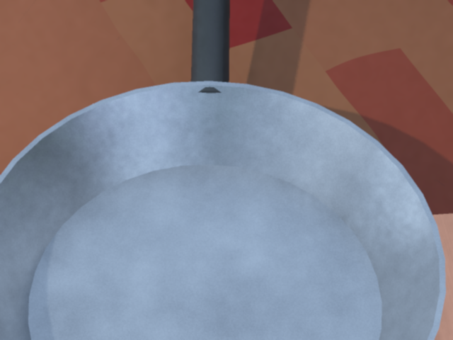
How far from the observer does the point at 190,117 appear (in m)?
0.690

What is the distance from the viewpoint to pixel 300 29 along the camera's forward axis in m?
0.781

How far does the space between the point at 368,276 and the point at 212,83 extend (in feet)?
0.455

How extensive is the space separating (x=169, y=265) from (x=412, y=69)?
21.4 centimetres

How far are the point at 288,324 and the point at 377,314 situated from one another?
0.156 ft

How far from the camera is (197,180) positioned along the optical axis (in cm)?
69.2

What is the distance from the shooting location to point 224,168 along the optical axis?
2.292 feet

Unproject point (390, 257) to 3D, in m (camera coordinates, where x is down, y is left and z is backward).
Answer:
(0.046, -0.087, -0.646)

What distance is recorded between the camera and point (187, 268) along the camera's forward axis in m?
0.654

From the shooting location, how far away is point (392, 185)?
65.0 centimetres

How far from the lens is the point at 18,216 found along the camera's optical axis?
645mm

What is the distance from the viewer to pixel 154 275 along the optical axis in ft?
2.134

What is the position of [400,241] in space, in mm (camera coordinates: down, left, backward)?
(38, -92, -641)

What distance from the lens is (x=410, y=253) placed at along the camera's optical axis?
2.075 feet

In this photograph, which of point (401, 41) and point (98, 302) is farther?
point (401, 41)

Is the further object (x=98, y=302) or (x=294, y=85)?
(x=294, y=85)

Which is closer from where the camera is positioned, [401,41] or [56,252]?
[56,252]

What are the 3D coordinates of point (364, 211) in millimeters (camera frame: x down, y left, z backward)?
(23, -75, -665)

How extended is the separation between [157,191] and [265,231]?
6.6 cm

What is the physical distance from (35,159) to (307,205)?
0.153 m

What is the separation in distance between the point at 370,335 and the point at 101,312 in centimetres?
14.0
